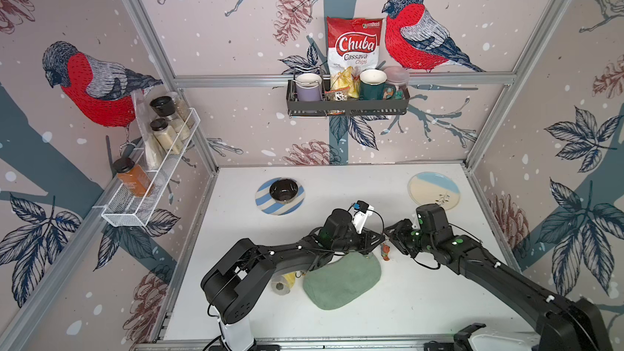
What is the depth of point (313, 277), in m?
0.867
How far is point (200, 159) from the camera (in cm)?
119.0
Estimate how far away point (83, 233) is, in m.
0.593
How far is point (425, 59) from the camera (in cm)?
93.5
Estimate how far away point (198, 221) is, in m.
1.103
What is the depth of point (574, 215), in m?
0.754
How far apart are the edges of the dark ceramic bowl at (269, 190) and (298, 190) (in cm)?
11.6
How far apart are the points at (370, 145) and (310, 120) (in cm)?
30.1
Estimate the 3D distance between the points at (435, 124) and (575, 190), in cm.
54.5
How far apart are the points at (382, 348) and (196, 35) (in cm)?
111.1
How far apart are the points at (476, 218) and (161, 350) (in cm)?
116.5
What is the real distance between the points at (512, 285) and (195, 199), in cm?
112.2
